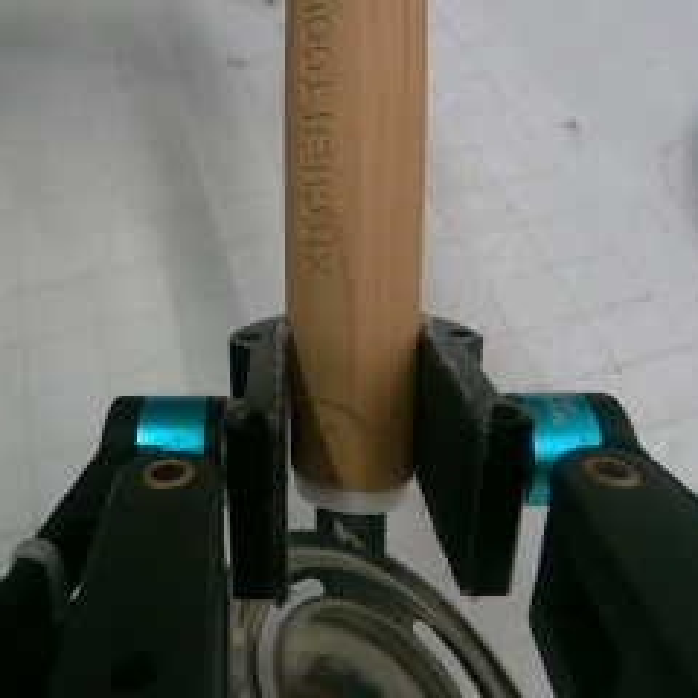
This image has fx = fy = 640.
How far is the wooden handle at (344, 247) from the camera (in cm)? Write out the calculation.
True span ≈ 1.8 cm
Endpoints: (289, 247), (420, 247)
Span in the image = 420 − 289 = 131 px
Distance from the camera = focal length × true span / span in the image = 640 × 1.8 / 131 = 8.8 cm
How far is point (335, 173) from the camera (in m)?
0.085
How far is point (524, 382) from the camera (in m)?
0.181
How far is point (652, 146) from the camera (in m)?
0.232
